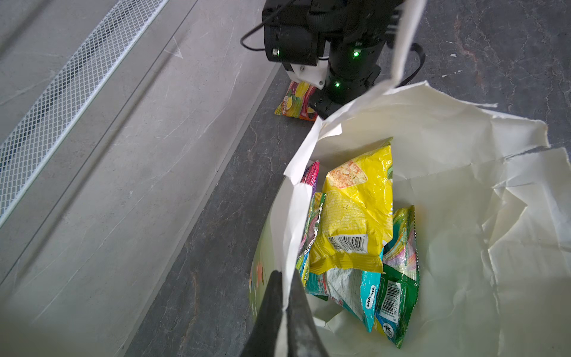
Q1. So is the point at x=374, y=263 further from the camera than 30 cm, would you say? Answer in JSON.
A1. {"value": false}

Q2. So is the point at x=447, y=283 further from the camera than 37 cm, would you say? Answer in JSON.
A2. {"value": false}

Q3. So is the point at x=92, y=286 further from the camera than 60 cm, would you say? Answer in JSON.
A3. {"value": false}

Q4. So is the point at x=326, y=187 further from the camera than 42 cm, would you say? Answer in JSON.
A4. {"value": false}

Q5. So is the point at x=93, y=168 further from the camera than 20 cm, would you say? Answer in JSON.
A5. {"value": true}

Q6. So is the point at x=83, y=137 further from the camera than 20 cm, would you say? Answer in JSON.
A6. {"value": true}

